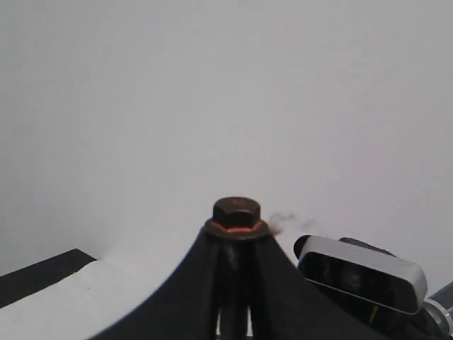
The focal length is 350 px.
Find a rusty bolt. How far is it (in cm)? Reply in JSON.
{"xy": [233, 212], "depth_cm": 11.0}
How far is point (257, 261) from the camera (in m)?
0.094
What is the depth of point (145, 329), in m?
0.063
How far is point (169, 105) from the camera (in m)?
0.715
